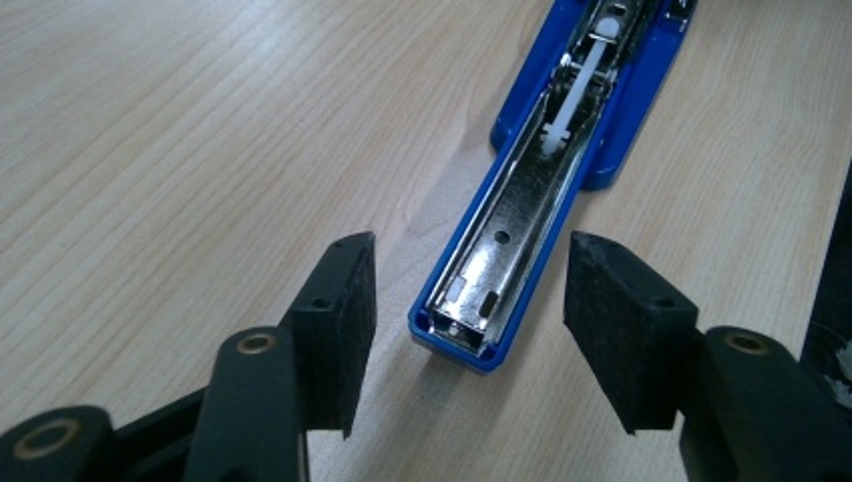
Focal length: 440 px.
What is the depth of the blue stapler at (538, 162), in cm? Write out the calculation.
True size ≈ 4.2 cm
Endpoints: (491, 139), (592, 188)
Size in the image = √((592 - 491)² + (188 - 139)²) = 112 px
Depth = focal length × true size / size in the image = 440 × 4.2 / 112 = 16.5 cm
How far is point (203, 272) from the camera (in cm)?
15.1
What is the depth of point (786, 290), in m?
0.146
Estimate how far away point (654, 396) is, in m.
0.071
